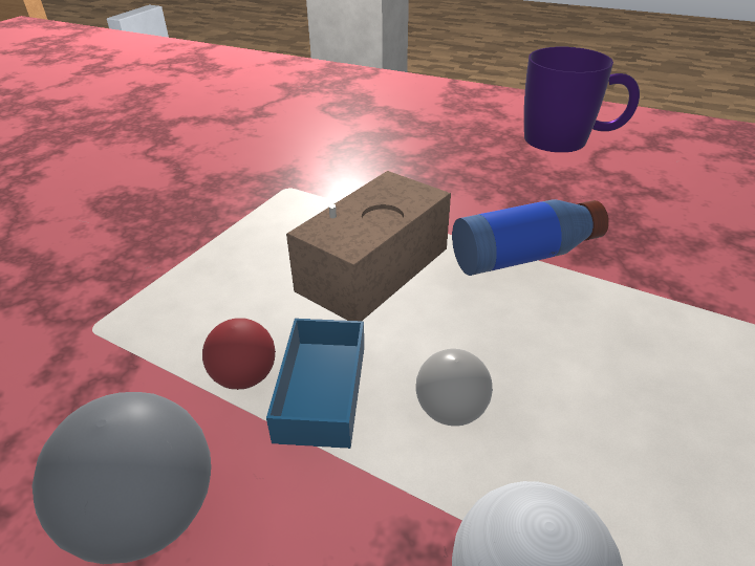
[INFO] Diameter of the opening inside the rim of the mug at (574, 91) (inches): 3.1
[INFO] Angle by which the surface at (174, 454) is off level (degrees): 51
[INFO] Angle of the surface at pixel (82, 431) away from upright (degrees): 80
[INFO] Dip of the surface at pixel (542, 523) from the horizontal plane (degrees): 7
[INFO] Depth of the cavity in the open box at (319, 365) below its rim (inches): 0.8
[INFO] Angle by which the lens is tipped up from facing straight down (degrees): 51
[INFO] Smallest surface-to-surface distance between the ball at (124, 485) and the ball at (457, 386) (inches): 4.4
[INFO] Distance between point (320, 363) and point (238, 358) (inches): 2.3
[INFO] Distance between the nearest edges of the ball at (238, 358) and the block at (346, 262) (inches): 2.3
